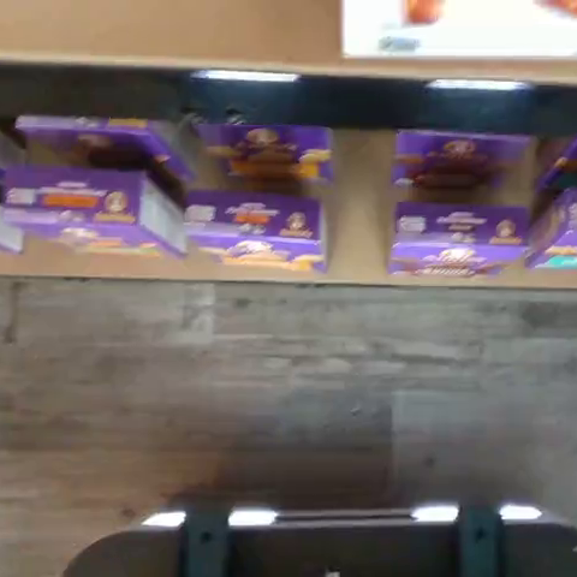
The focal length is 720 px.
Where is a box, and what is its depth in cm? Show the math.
Pixel: (249, 228)
Edges: (186, 222), (323, 236)
Size in pixels = √((323 − 186)² + (236 − 222)²) = 138 px
True size ≈ 13.9 cm
Distance = focal length × true size ÷ size in pixels = 720 × 13.9 ÷ 138 = 72.5 cm
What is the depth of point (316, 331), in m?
1.002
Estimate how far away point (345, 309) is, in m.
1.007
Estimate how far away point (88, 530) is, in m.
0.965
